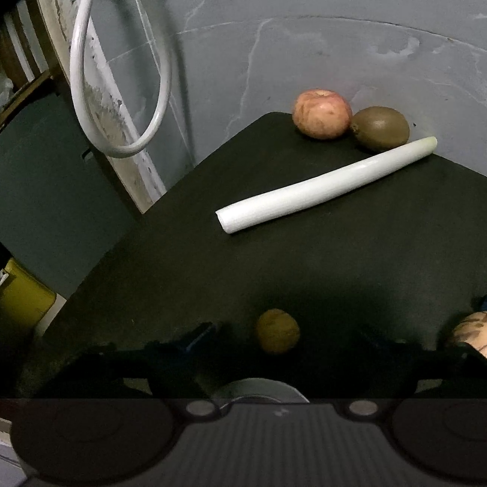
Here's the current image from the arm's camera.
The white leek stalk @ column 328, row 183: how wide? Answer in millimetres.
23

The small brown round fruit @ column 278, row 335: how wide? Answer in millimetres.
26

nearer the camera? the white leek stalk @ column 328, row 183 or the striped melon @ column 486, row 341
striped melon

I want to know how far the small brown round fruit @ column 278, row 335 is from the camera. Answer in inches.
6.1

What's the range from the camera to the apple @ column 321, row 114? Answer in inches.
10.4

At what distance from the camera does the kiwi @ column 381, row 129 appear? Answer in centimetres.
24.5

